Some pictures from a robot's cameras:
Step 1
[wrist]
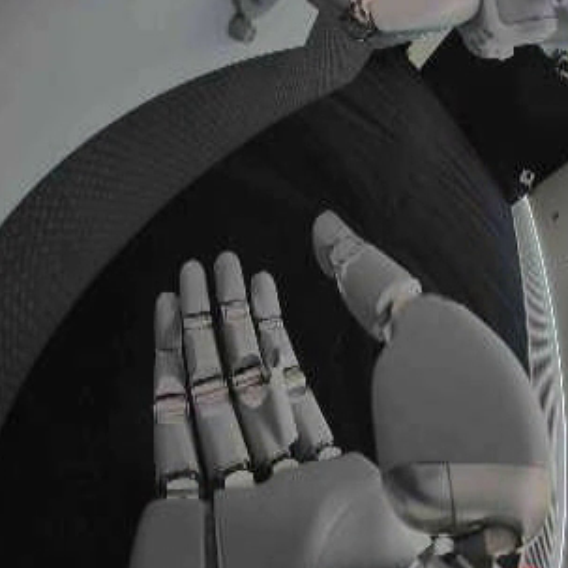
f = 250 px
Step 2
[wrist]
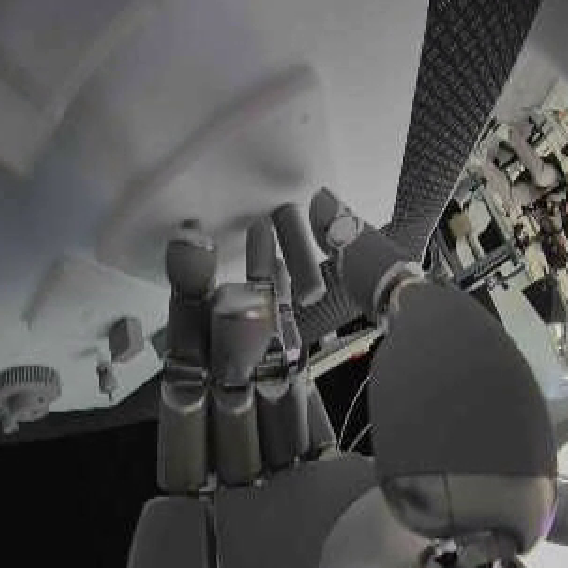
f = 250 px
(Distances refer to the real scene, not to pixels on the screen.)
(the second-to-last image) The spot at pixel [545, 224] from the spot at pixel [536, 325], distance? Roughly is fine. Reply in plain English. The distance separating the spot at pixel [545, 224] and the spot at pixel [536, 325] is roughly 1.0 metres.
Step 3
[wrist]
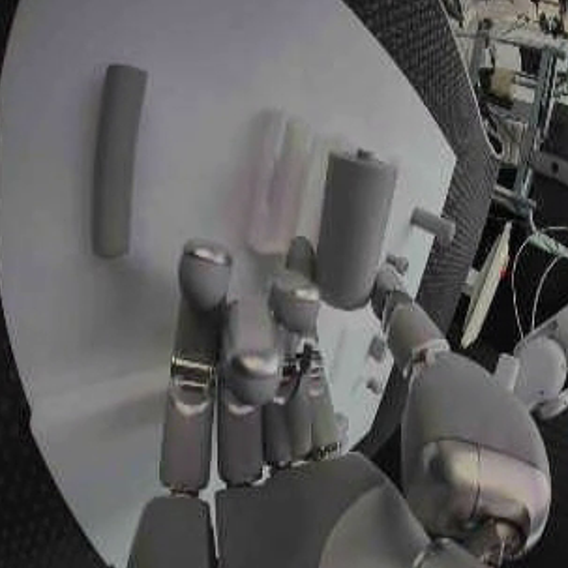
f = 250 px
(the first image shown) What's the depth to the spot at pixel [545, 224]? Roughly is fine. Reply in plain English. The spot at pixel [545, 224] has a depth from the camera of 1.5 metres.
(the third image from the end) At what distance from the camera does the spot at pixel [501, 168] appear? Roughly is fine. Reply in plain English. The image puts the spot at pixel [501, 168] at a depth of 2.0 metres.
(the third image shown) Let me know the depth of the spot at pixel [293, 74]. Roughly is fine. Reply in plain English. The distance between the lens and the spot at pixel [293, 74] is 0.1 metres.
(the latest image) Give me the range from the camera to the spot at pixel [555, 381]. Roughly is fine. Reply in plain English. The range from the camera to the spot at pixel [555, 381] is 0.2 metres.
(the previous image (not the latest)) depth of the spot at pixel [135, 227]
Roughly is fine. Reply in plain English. Seen from the camera, the spot at pixel [135, 227] lies at a depth of 0.1 metres.
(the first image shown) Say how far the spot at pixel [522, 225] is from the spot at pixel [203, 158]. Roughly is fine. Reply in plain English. The segment joining the spot at pixel [522, 225] and the spot at pixel [203, 158] has a length of 3.1 metres.
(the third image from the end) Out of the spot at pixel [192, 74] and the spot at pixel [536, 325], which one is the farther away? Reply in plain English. Comparing the spot at pixel [192, 74] with the spot at pixel [536, 325], the object at greater depth is the spot at pixel [536, 325].
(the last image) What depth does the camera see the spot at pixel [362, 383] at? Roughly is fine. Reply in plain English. Judging by eye, the spot at pixel [362, 383] is 0.3 metres from the camera.
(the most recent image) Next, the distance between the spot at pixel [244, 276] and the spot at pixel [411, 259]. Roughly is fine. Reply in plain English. The spot at pixel [411, 259] lies at a distance from the spot at pixel [244, 276] of about 0.2 metres.
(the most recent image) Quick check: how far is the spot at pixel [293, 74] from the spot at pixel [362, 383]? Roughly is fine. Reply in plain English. A string stretched from the spot at pixel [293, 74] to the spot at pixel [362, 383] would measure 0.3 metres.
